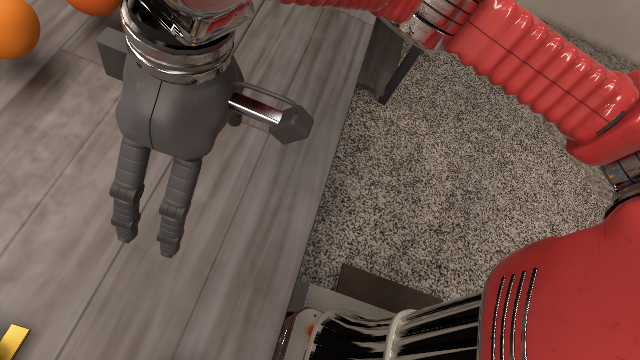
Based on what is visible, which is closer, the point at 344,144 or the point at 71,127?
the point at 71,127

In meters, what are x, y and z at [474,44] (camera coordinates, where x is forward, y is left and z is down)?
(0.414, -0.167, -0.146)

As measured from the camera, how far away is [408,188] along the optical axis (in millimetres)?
1811

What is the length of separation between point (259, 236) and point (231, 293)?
10.6cm

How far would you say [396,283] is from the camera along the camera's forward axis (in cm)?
155.3

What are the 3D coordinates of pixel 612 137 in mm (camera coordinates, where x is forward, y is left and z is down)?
(437, -334, -48)

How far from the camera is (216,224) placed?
25.81 inches

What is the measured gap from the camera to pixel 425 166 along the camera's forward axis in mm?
1902

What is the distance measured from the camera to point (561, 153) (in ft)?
7.351

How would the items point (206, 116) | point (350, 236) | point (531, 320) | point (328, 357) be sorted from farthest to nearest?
point (350, 236) → point (328, 357) → point (531, 320) → point (206, 116)

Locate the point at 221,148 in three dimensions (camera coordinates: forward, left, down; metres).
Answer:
(0.724, 0.186, -0.060)

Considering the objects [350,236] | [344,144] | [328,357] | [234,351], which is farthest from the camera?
[344,144]

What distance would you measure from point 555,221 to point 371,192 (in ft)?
3.367

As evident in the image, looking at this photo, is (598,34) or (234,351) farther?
(598,34)

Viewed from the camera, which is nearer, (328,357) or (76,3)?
(76,3)

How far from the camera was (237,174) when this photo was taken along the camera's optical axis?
70.9 centimetres

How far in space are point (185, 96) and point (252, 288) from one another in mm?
461

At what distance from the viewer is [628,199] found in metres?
0.433

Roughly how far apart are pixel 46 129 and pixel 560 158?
2431 mm

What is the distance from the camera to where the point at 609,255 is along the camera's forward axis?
431 mm

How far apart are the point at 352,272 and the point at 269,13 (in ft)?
3.298

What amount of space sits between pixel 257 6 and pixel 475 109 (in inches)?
64.95

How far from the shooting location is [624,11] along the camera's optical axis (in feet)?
8.784
